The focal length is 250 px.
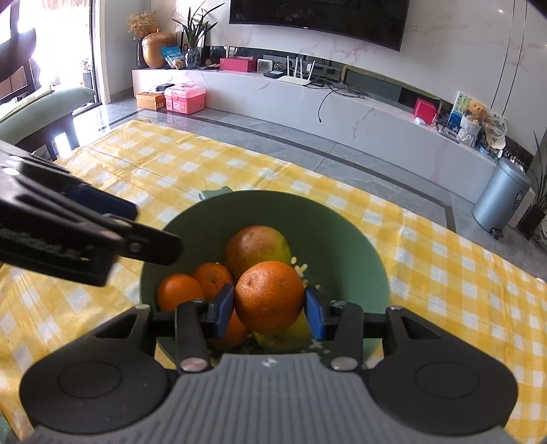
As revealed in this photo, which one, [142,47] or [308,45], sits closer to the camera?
[308,45]

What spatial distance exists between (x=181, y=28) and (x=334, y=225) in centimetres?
241.0

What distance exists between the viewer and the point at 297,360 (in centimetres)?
5.6

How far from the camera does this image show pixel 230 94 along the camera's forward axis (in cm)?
163.5

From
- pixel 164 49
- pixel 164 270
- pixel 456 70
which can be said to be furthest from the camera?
pixel 164 49

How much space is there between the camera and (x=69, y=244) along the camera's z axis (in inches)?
2.57

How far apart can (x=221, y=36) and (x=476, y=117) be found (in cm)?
194.7

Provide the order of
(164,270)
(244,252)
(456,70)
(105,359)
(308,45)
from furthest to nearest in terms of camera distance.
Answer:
(308,45)
(456,70)
(244,252)
(164,270)
(105,359)

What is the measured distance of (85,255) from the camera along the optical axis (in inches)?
2.80

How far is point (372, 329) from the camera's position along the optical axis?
0.08 meters

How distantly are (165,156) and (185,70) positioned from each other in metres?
1.73

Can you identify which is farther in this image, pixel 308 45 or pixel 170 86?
pixel 170 86

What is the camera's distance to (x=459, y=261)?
0.33 m

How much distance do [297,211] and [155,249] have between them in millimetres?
165

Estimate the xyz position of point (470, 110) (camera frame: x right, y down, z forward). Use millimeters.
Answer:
(1246, -745, 1090)

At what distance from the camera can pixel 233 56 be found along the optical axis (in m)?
1.70

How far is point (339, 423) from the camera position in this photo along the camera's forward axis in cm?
3.6

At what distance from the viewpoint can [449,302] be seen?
27.1cm

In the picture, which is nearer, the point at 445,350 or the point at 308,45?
the point at 445,350

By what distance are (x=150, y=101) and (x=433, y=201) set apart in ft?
6.99

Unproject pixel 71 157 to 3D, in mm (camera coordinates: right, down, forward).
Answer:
(-453, -165, 437)

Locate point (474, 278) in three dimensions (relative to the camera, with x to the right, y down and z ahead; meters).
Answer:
(0.320, 0.076, 0.302)

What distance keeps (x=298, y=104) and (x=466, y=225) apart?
4.029ft
